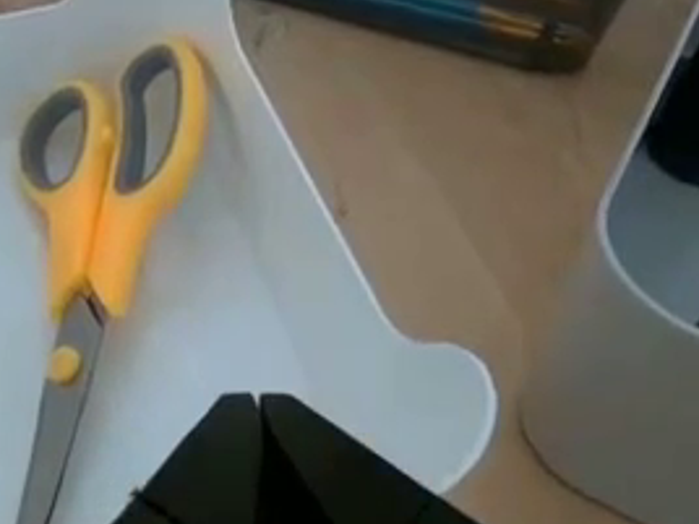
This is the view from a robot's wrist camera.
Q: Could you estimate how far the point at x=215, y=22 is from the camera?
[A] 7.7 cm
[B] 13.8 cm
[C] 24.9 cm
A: C
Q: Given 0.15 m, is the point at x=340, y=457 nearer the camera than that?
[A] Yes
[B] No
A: A
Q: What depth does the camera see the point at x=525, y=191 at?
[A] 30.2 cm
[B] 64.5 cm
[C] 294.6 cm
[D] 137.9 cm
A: A
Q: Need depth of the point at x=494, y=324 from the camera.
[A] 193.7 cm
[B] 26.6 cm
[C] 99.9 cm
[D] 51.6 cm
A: B
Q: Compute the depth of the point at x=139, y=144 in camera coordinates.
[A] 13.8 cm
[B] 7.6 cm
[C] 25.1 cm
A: C
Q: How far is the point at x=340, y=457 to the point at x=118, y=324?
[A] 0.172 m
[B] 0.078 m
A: A
